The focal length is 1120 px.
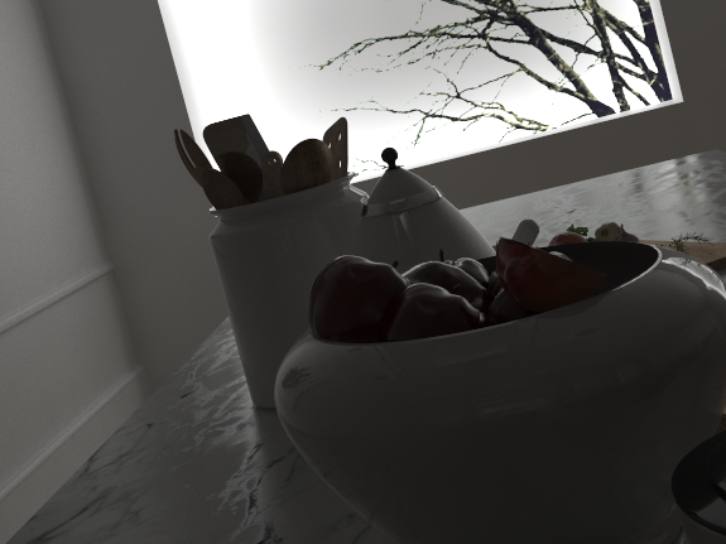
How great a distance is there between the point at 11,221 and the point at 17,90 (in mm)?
537

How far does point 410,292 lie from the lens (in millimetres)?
632

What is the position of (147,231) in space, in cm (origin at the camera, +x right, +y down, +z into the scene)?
(-83, -15, 428)

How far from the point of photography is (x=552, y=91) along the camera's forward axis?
14.5ft

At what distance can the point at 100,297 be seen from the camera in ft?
13.5

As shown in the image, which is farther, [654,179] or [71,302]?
[71,302]

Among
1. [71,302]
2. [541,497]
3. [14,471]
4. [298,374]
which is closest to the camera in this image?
[541,497]

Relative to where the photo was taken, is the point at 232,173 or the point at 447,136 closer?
the point at 232,173

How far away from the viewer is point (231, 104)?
456 cm

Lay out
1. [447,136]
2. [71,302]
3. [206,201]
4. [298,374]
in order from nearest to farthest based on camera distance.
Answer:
1. [298,374]
2. [71,302]
3. [206,201]
4. [447,136]

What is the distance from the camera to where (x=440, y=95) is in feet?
14.7

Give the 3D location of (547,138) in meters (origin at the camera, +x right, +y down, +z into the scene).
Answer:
(0.66, -0.48, 4.06)

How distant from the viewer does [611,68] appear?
439cm

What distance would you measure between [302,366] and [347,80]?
12.9ft

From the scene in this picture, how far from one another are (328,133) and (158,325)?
3.25 meters

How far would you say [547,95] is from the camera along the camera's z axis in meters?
4.43

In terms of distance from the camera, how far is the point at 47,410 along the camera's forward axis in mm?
3493

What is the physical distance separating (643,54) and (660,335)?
4.00 metres

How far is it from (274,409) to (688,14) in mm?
3215

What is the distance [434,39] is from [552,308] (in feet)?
13.0

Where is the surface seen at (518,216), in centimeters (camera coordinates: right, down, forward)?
(28, -10, 204)

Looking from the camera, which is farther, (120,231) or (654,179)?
(120,231)

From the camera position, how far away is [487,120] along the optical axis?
176 inches
